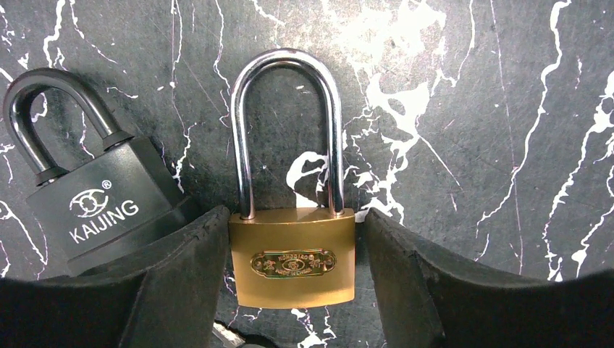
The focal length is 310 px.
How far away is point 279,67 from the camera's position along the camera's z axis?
131mm

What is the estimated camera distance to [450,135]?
0.140m

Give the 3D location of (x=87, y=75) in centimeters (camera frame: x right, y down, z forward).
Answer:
(-9.1, -4.3, 13.1)

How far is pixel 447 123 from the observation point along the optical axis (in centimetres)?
13.9

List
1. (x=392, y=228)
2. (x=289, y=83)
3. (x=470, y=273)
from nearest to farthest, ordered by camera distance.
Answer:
1. (x=470, y=273)
2. (x=392, y=228)
3. (x=289, y=83)

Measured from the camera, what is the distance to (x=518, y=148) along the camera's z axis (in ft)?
0.468

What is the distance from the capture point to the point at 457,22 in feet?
0.416

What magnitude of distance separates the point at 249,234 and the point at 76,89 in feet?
0.289

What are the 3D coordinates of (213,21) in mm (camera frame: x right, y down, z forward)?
(-36, -63, 126)

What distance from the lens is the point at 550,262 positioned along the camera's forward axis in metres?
0.161

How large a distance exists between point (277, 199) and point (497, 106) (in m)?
0.107

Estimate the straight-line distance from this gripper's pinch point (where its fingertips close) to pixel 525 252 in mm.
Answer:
120

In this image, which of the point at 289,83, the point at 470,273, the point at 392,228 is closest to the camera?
the point at 470,273

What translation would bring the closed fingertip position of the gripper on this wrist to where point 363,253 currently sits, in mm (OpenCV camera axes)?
(34, 21, 8)

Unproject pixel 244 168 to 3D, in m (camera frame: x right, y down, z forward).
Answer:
(-0.025, -0.004, 0.139)

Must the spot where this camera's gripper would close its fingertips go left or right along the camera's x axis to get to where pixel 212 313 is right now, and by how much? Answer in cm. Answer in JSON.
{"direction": "left", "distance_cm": 3.2}

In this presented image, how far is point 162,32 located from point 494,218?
0.569 feet

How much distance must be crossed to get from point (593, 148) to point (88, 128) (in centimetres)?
23.0

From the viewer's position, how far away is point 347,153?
0.467 ft

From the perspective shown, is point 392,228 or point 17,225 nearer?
point 392,228

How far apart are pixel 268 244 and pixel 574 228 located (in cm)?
15.3

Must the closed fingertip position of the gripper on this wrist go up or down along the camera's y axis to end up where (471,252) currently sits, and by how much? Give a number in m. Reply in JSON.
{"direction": "down", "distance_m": 0.021}

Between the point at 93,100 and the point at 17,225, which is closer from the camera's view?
the point at 93,100

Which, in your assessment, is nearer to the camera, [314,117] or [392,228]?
[392,228]

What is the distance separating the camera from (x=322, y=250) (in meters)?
0.137

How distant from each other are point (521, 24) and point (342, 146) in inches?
3.48

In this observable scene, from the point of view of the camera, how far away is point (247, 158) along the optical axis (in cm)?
14.0
